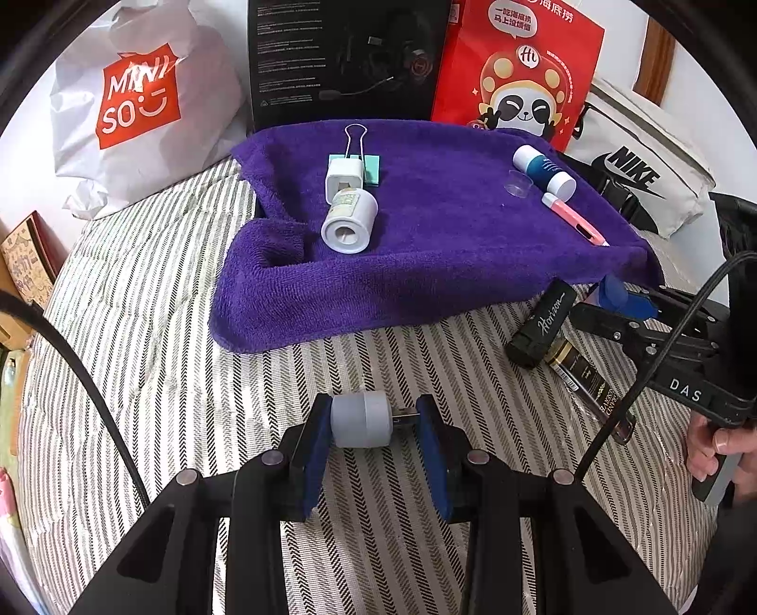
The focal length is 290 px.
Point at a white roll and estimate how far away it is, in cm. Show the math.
Location: (348, 225)
Edge pixels: (328, 212), (372, 229)
Size in the image = √((372 - 328)² + (229 - 212)²) = 47 px
Physical size ≈ 2.6 cm
Distance from the camera = focal length × physical size / size in the image = 290 × 2.6 / 47 = 16.0 cm
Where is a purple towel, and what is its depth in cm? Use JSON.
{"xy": [287, 285], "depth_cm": 11.7}
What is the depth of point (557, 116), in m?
0.26
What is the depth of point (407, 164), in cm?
24.3
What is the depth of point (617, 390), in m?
0.14
